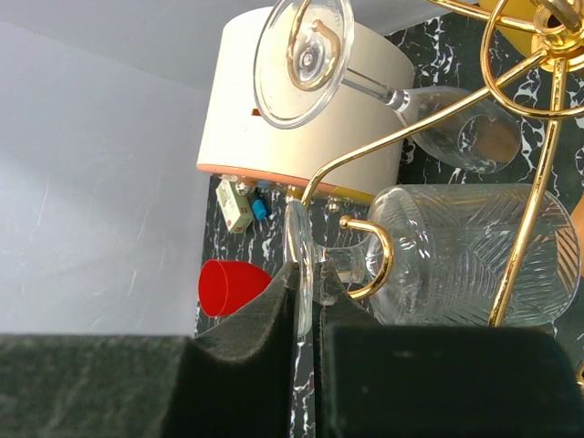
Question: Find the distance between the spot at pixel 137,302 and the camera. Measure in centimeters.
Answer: Estimated at 91.6 centimeters.

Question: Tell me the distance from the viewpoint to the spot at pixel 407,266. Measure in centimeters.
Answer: It's about 15.9 centimeters away.

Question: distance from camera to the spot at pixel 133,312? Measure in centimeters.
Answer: Around 91.2 centimeters.

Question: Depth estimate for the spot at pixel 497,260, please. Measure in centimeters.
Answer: 15.3 centimeters, roughly.

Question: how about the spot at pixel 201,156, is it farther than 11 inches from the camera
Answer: yes

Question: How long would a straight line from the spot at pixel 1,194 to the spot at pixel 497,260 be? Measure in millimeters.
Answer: Approximately 865 millimeters.

